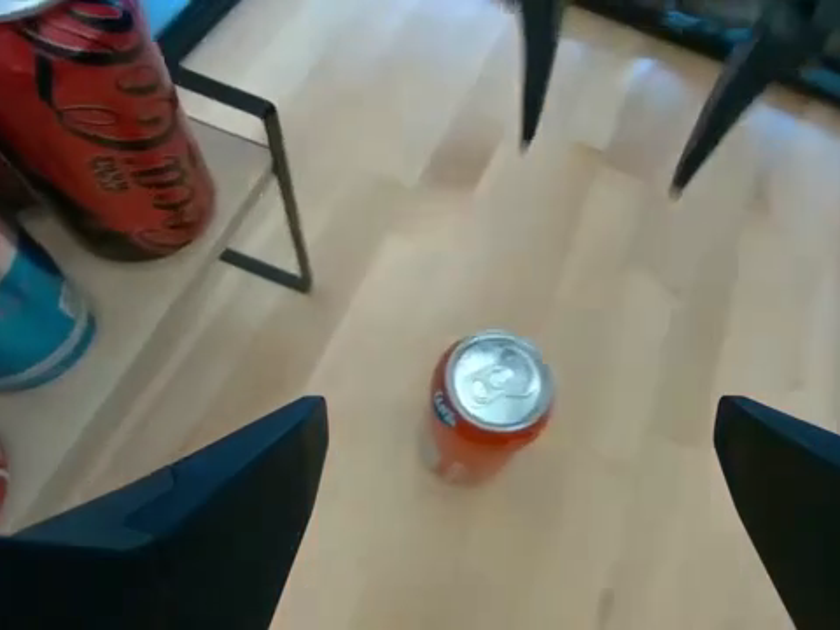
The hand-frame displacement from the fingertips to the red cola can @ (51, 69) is thirteen centimetres left, seven centimetres up and eight centimetres forward.
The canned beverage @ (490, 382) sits seventeen centimetres from the gripper's fingertips.
